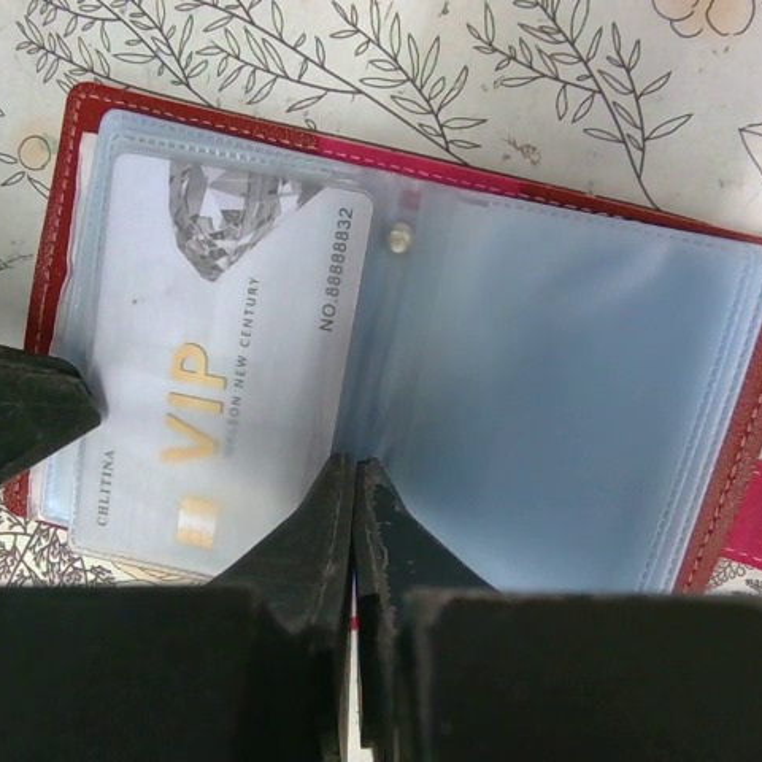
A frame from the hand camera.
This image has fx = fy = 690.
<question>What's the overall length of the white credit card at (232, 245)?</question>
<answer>0.088 meters end to end.</answer>
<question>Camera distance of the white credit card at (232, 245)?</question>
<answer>About 0.138 meters.</answer>
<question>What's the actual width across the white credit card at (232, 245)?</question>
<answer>Around 0.055 meters across.</answer>
